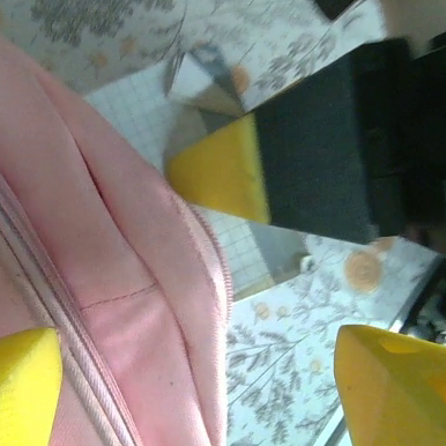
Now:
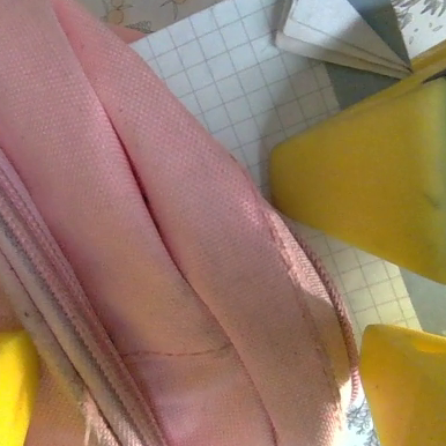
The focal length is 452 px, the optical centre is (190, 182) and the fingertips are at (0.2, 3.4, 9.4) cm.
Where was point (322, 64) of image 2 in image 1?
[196, 108]
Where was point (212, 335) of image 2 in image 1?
[144, 278]
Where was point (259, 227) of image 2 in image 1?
[170, 206]
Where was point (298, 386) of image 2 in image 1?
[198, 305]
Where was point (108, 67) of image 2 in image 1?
[75, 115]
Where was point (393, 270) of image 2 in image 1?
[240, 220]
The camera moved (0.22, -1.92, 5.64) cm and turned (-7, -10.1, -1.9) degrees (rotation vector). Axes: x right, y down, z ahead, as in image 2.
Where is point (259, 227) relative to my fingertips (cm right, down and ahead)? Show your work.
Same point in image 1: (170, 206)
Lens distortion: small
With the camera's turn undone = (170, 206) rotated by (7, 10.1, 1.9) degrees = (250, 151)
Parallax in y = 151 - 227 = -76 px
Pixels from centre = 151 - 182 = -31 px
Depth = (focal length × move down - pixels from centre × move ahead) / parallax = (452 × (-1.92) - (-31) × 5.64) / (-76) = (-867.84 - (-174.84)) / (-76) = -693 / (-76) = 9.1 cm
Right of the camera = (x - centre x) × depth / focal length = (259 - 190) × 9.1 / 452 = 1.4 cm
Down from the camera = (y - centre y) × depth / focal length = (227 - 182) × 9.1 / 452 = 0.9 cm
Offset = (right, down, depth) - fingertips = (1.4, 0.9, 9.1) - (0.2, 3.4, 9.4) = (1.2, -2.5, -0.3) cm
Between the fingers? no
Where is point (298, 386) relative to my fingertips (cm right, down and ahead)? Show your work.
Same point in image 1: (198, 305)
Lens distortion: small
With the camera's turn undone = (198, 305) rotated by (7, 10.1, 1.9) degrees = (274, 250)
Parallax in y = 250 - 386 = -136 px
Pixels from centre = 250 - 182 = 68 px
Depth = (focal length × move down - pixels from centre × move ahead) / parallax = (452 × (-1.92) - 68 × 5.64) / (-136) = (-867.84 - 383.52) / (-136) = -1251.36 / (-136) = 9.2 cm
Right of the camera = (x - centre x) × depth / focal length = (298 - 190) × 9.2 / 452 = 2.2 cm
Down from the camera = (y - centre y) × depth / focal length = (386 - 182) × 9.2 / 452 = 4.2 cm
Offset = (right, down, depth) - fingertips = (2.2, 4.2, 9.2) - (0.2, 3.4, 9.4) = (2.0, 0.8, -0.2) cm
Between the fingers? maybe
